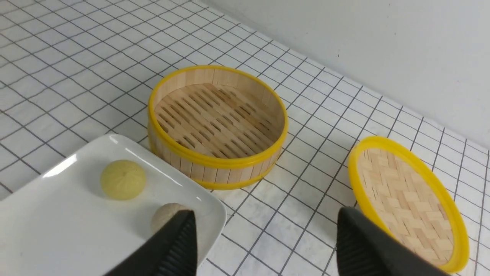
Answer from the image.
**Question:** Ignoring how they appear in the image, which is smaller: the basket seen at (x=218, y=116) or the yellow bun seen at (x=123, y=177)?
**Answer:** The yellow bun.

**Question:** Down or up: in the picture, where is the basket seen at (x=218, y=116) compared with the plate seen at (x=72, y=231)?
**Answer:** Up.

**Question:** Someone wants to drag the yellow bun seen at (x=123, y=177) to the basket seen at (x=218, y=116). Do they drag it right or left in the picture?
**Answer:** Right.

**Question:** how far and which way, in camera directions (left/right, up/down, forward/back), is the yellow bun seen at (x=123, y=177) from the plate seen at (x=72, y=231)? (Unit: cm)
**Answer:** Right 5.4 centimetres, up 6.4 centimetres, forward 2.4 centimetres.

